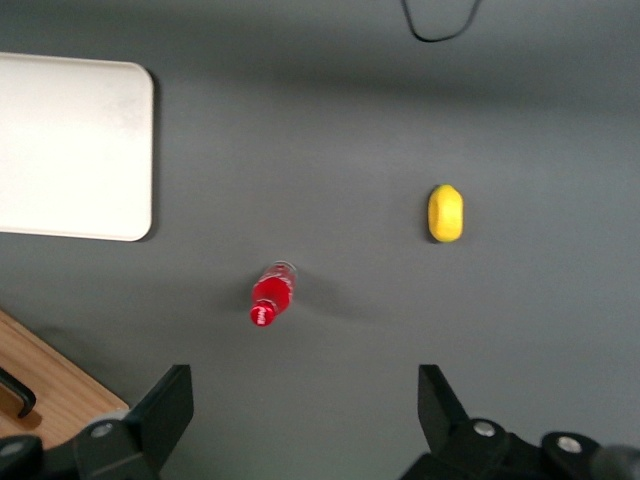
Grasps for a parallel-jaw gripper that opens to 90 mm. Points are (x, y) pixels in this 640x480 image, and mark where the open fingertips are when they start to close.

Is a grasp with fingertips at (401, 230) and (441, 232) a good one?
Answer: No

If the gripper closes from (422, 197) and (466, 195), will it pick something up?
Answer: Yes

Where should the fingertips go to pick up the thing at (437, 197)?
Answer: [[417, 214], [469, 212]]

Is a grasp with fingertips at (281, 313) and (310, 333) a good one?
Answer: No

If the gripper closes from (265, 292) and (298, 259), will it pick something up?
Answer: No

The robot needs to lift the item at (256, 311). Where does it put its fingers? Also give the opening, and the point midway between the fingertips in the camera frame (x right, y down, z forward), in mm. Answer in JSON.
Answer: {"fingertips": [[247, 298], [285, 316]], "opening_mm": 50, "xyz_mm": [-70, 81, 465]}

